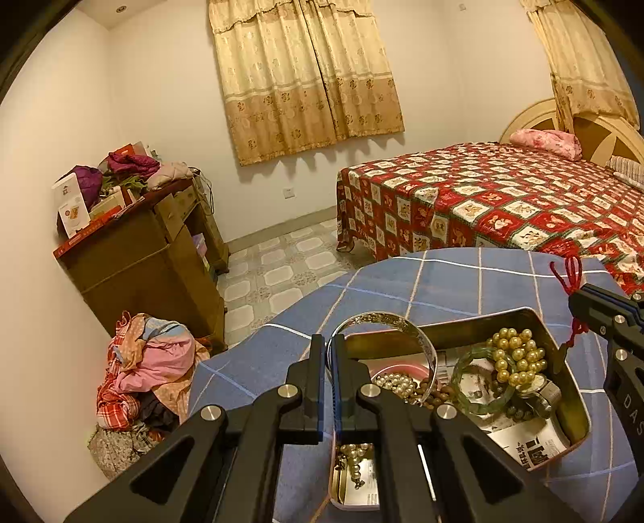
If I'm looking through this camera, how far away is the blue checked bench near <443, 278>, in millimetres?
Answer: Roughly 313 mm
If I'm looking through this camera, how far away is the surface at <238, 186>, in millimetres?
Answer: Roughly 1868 mm
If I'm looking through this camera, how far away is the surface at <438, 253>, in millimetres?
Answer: Roughly 357 mm
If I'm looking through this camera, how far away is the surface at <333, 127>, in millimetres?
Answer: Roughly 1771 mm
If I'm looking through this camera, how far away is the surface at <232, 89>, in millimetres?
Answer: Roughly 1397 mm
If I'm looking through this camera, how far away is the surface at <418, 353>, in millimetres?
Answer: Roughly 231 mm
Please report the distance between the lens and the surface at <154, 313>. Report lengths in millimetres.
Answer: Roughly 920 mm
